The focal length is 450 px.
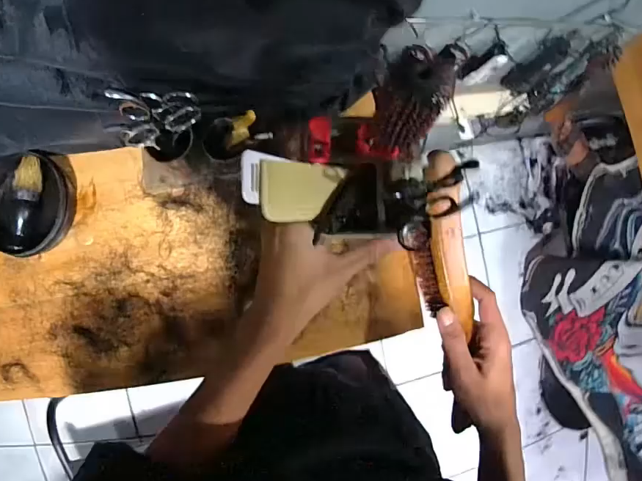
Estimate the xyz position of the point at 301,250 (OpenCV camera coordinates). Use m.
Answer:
(-0.014, 0.007, 0.331)

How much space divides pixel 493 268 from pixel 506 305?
13.6 cm

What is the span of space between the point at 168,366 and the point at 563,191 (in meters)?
1.266

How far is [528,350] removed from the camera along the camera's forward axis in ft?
4.606

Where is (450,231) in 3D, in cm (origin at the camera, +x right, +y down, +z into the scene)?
(11.2, -0.8, 37.6)

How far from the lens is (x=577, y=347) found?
1127 millimetres

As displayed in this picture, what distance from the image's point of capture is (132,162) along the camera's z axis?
0.398 m

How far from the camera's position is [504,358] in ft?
1.193

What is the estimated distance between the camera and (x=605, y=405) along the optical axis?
1.041 m

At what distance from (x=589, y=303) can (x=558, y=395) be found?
0.499 metres

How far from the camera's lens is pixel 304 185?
311 millimetres

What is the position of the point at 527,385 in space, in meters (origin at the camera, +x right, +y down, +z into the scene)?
(0.730, 0.497, 1.393)

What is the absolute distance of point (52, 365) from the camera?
37.7cm

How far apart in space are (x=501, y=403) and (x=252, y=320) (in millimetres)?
226

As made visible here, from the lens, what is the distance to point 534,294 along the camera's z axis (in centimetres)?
138.4

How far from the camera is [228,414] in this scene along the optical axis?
35.4 cm

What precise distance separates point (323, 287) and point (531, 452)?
1483 millimetres
